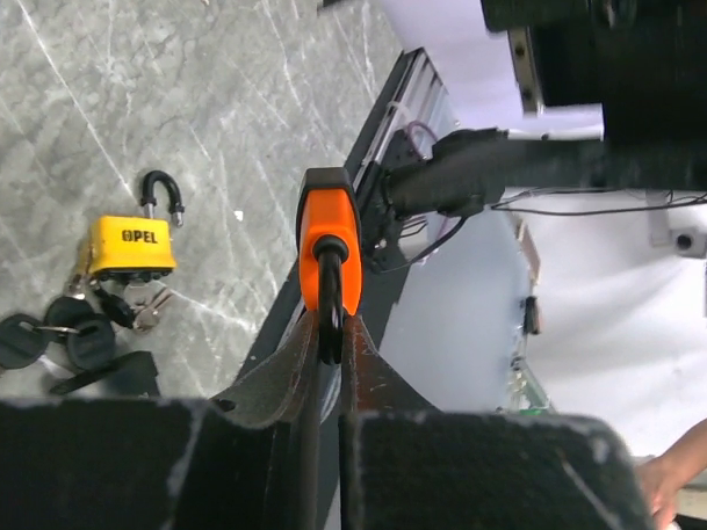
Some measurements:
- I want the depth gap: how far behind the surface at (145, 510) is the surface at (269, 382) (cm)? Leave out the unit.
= 5.9
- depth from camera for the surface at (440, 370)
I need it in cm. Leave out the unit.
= 62.6
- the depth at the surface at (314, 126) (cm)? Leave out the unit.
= 48.3
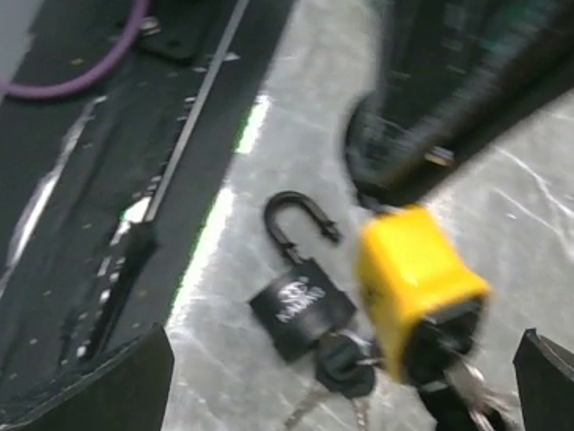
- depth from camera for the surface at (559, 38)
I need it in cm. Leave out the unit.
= 14.8
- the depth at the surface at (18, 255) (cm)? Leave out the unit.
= 41.9
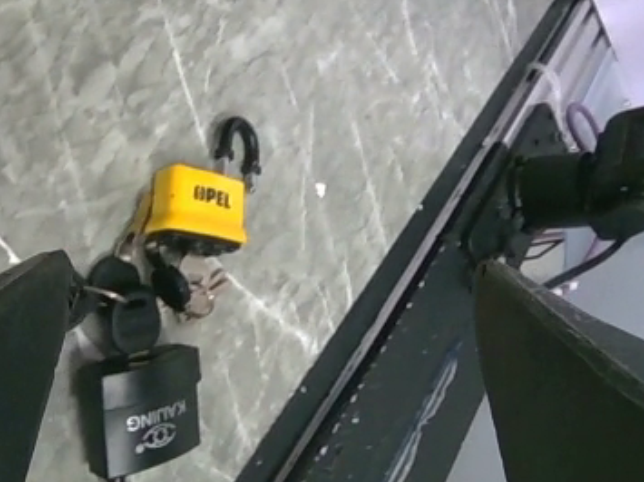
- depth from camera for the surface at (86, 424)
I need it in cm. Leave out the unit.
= 31.7
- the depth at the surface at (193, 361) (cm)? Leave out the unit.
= 34.1
